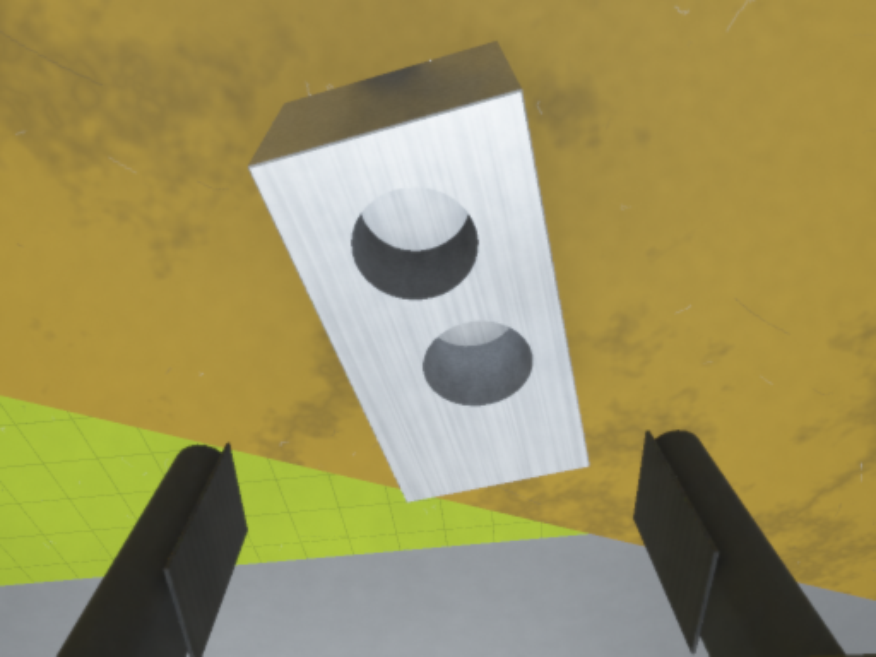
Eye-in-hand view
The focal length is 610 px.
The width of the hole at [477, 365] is 3.0 cm.
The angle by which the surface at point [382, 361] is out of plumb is 90 degrees.
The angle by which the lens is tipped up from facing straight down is 36 degrees.
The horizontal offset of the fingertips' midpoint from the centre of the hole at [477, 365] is 1.4 cm.
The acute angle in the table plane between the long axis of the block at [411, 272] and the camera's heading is 13 degrees.
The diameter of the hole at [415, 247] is 3.0 cm.
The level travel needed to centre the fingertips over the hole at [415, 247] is 3.0 cm.
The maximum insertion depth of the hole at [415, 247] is 2.6 cm.
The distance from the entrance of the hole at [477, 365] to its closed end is 2.8 cm.
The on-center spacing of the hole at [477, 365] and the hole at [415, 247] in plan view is 4.1 cm.
